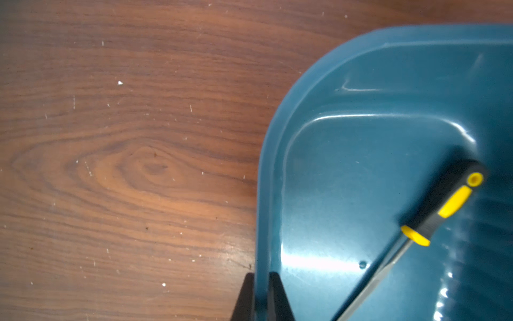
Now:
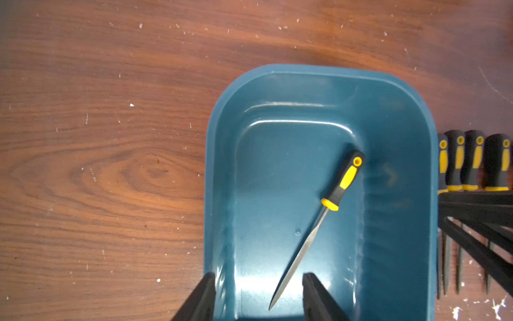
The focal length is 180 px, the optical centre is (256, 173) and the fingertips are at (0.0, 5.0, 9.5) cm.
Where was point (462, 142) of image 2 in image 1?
out of view
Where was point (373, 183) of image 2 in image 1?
[491, 209]
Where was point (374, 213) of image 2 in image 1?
[485, 252]
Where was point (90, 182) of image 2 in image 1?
[86, 177]
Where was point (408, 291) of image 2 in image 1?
out of view
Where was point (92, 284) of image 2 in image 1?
[101, 280]
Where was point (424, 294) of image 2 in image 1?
out of view
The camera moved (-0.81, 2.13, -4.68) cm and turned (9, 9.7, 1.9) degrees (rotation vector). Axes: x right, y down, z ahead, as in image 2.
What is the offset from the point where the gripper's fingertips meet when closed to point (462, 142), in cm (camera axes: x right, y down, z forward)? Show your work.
Match in image 1: out of view, so can't triangulate
Estimated depth ≈ 19.0 cm
Right of the camera = (x - centre x) · depth / focal length = (462 - 256) · 19.0 / 180 = 21.7 cm
Down from the camera = (y - centre y) · depth / focal length = (142 - 173) · 19.0 / 180 = -3.3 cm
From the fingertips = (right, down, depth) - fingertips = (21.7, -3.3, 19.0) - (0.0, 5.0, 9.5) = (21.7, -8.3, 9.5) cm
If I closed now, would that point be between the fingertips? no
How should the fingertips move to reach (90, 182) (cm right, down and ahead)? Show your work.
Match in image 1: (86, 177)
Lens distortion: small
Corrected for the turn = (86, 177) rotated by (-9, -9.7, -1.9) degrees = (13, 217)
Shift in x = 13 - 90 = -77 px
Pixels from centre = 13 - 256 = -243 px
Depth = (focal length · move right - pixels from centre · move ahead) / shift = (180 · (-0.81) - (-243) · (-4.68)) / (-77) = (-145.8 - 1137.24) / (-77) = -1283.04 / (-77) = 16.7 cm
Right of the camera = (x - centre x) · depth / focal length = (90 - 256) · 16.7 / 180 = -15.4 cm
Down from the camera = (y - centre y) · depth / focal length = (182 - 173) · 16.7 / 180 = 0.8 cm
From the fingertips = (right, down, depth) - fingertips = (-15.4, 0.8, 16.7) - (0.0, 5.0, 9.5) = (-15.4, -4.2, 7.2) cm
If I closed now, would that point be between the fingertips? no
